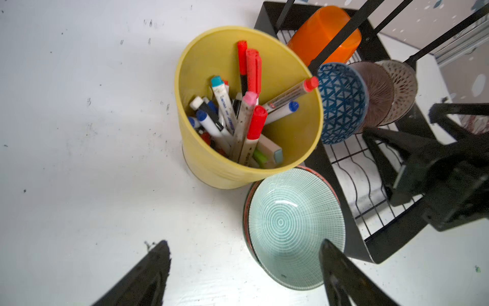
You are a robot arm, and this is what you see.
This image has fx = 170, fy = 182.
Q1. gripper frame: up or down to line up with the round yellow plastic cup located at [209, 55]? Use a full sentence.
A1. To aim directly at the round yellow plastic cup located at [209, 55], the end effector must shift, in its own frame, up.

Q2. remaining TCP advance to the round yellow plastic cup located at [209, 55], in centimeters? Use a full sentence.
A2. The fingertips would come level with the round yellow plastic cup located at [209, 55] after a forward move of 10.5 centimeters.

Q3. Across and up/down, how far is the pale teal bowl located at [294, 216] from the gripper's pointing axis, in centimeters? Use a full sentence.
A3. To line the gripper up with the pale teal bowl located at [294, 216] in its own frame, it should move 7.0 centimeters right and 8.8 centimeters down.

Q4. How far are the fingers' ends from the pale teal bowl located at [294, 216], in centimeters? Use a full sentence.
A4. The gap from the gripper tips to the pale teal bowl located at [294, 216] is around 15.3 centimeters.

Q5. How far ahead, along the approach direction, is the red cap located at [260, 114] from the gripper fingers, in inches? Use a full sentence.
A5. In the pointing direction, the distance still to close between the jaws and the red cap located at [260, 114] is 2.9 inches.

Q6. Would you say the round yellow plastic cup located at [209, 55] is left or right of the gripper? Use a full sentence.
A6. With respect to the fingers, the round yellow plastic cup located at [209, 55] is located on the left.

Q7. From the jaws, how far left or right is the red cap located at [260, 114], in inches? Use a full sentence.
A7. Lining my fingers up with the red cap located at [260, 114] takes a sideways move of 0.6 inches right.

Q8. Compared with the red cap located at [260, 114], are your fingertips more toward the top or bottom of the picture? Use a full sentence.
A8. The fingertips are closer to the bottom edge than the red cap located at [260, 114].

